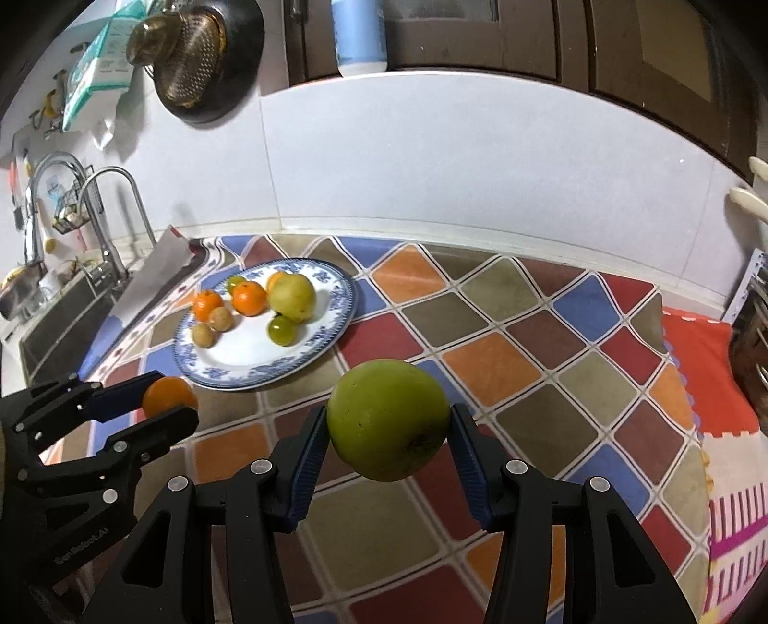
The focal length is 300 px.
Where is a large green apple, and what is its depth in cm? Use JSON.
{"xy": [388, 424], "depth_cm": 9.7}
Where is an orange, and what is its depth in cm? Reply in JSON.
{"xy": [168, 393], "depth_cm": 11.9}
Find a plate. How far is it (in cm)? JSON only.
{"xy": [331, 330], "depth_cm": 27.2}
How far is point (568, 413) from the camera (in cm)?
20.3
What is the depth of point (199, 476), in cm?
17.4
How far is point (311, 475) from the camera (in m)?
0.09
